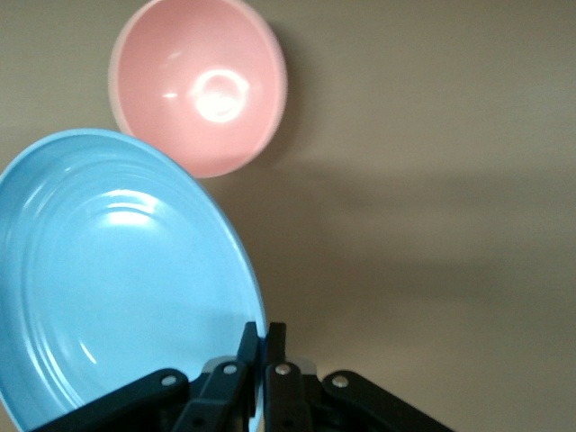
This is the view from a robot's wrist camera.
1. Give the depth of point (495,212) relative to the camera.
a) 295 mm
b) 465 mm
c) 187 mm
a
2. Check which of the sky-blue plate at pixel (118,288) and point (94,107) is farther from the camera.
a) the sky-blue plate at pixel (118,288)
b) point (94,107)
b
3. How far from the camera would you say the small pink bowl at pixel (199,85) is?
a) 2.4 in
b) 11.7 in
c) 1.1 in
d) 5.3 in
b
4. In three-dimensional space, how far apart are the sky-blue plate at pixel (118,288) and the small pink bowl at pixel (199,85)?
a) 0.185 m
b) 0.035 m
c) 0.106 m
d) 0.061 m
a
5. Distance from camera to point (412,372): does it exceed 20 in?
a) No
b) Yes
a
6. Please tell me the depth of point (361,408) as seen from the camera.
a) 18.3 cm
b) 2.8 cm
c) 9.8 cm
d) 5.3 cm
c
